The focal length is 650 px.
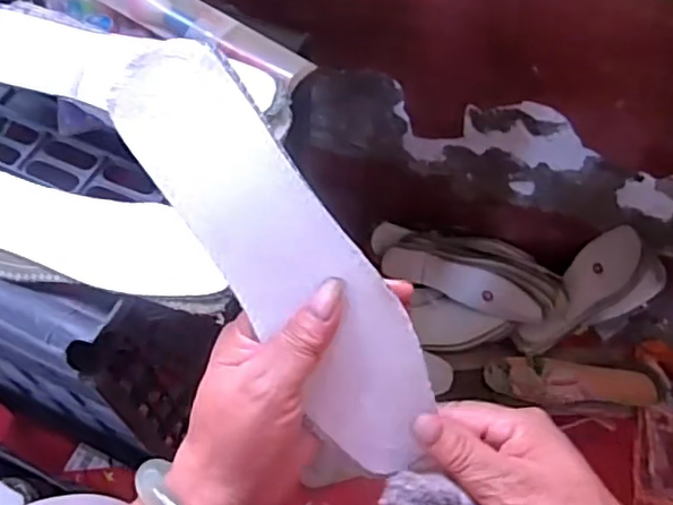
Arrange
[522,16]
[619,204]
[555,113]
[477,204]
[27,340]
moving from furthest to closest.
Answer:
[477,204] → [619,204] → [555,113] → [522,16] → [27,340]

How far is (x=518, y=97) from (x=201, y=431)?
0.562 meters

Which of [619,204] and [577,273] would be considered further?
[577,273]

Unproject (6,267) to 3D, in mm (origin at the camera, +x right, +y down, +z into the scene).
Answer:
(-221, 10, 437)

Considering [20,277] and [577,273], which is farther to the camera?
[577,273]

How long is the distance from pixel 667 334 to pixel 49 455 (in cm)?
88.5

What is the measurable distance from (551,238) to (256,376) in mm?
718

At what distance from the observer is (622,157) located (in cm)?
74.8

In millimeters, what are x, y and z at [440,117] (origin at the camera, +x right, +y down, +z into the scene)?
(123, -161, 776)

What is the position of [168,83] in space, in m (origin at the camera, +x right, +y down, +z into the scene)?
(-0.071, -0.072, 0.277)

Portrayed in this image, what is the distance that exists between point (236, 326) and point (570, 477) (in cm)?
18.4

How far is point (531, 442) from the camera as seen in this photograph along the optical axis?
342 mm

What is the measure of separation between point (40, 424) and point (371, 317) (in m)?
0.705

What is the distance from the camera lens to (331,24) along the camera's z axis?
2.292ft

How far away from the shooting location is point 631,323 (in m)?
0.974

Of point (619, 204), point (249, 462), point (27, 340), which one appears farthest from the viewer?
point (619, 204)

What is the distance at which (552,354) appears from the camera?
3.032 feet

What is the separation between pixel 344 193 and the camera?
942 millimetres

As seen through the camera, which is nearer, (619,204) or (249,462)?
(249,462)

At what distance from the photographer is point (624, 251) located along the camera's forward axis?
0.839 metres

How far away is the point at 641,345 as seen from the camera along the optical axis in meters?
0.933

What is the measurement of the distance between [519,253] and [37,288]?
2.196 ft

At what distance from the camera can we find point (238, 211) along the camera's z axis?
283 millimetres
